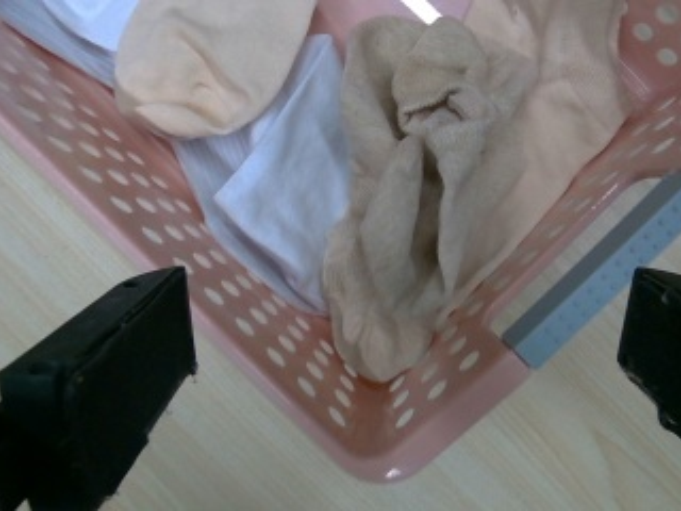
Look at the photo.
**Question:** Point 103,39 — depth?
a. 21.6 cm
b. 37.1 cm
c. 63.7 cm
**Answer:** a

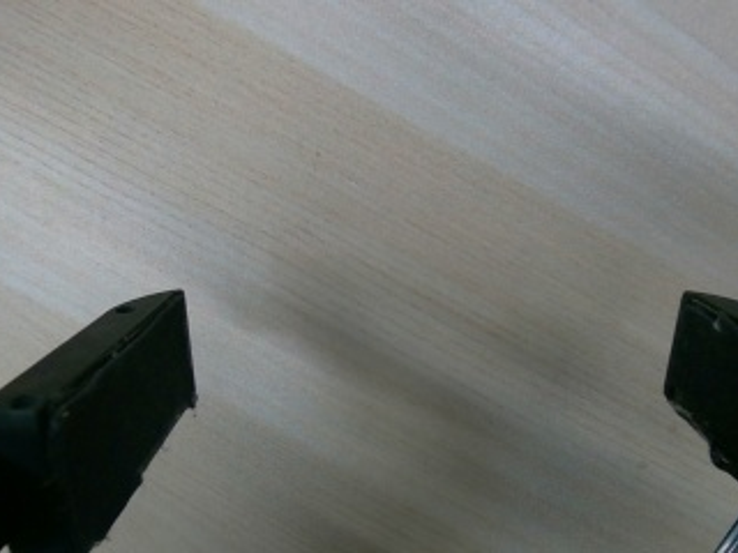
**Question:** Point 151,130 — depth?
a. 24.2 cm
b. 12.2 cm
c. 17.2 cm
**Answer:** b

